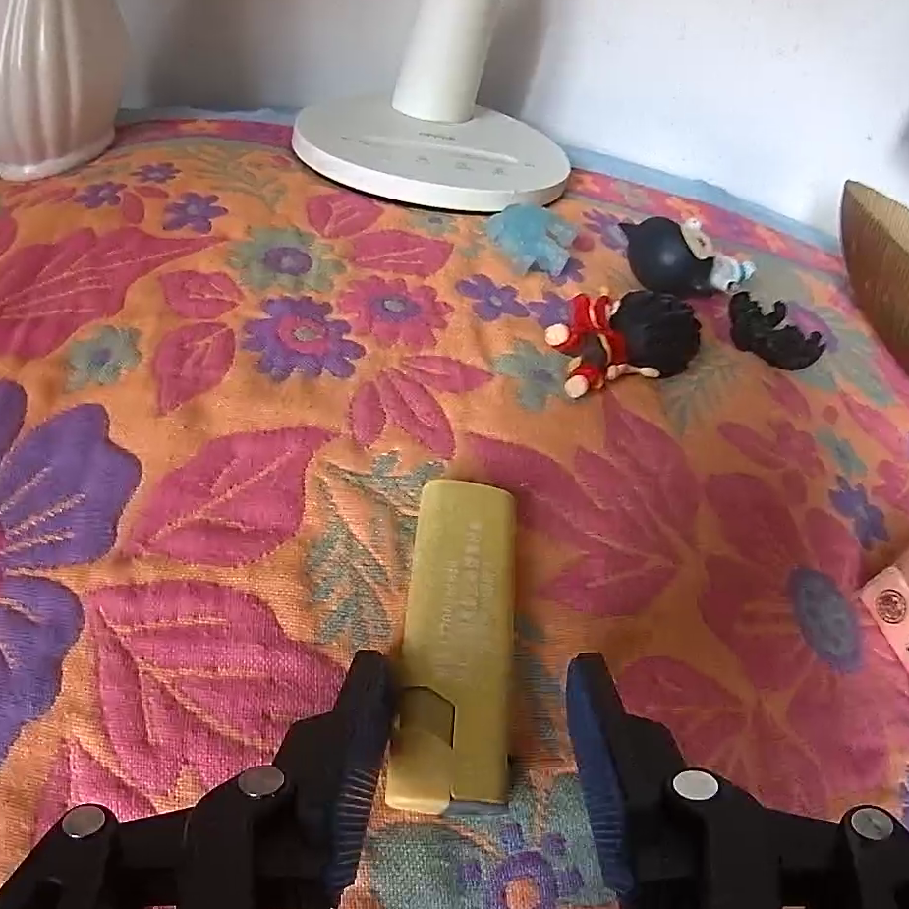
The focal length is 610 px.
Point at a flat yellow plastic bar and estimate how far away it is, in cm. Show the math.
Location: (462, 635)
Edge pixels: (399, 643), (513, 651)
Size in the image = sqrt((513 - 399)^2 + (651 - 643)^2) = 114 px
Actual size: about 2.4 cm
Depth = focal length * actual size / size in the image = 610 * 2.4 / 114 = 12.8 cm
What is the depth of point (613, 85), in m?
0.365
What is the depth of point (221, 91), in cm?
33.0
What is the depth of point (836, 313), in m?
0.321
